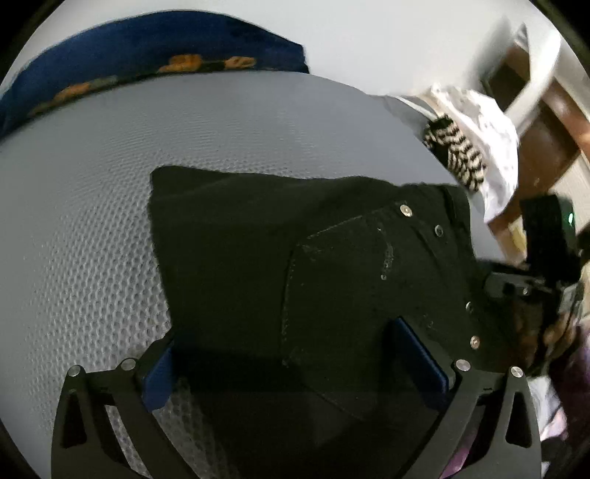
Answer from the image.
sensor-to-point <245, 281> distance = 9.8 cm.
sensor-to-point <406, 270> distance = 12.2 cm.
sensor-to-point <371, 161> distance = 26.3 cm.
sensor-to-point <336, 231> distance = 12.0 cm.
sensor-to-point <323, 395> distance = 8.4 cm.
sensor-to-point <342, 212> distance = 12.7 cm.
